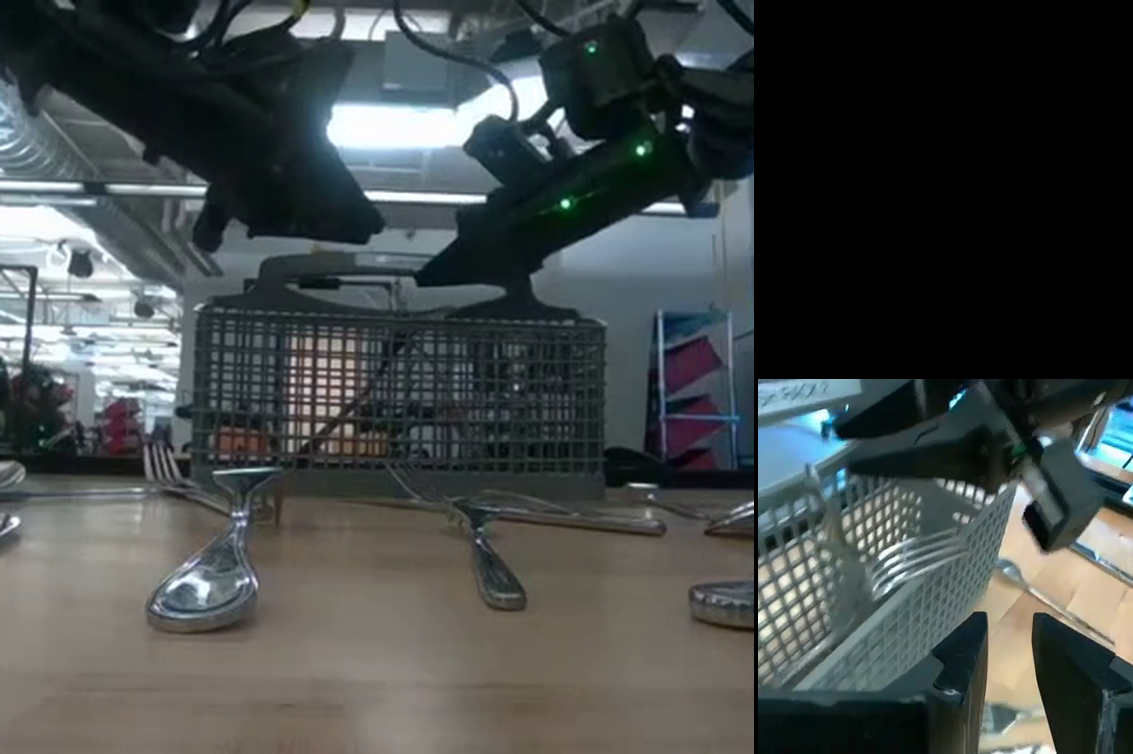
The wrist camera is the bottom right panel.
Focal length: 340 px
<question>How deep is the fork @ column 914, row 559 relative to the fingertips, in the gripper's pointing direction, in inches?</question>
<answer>Roughly 3.5 inches.</answer>
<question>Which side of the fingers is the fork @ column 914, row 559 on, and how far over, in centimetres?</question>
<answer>Looks like 4.1 centimetres left.</answer>
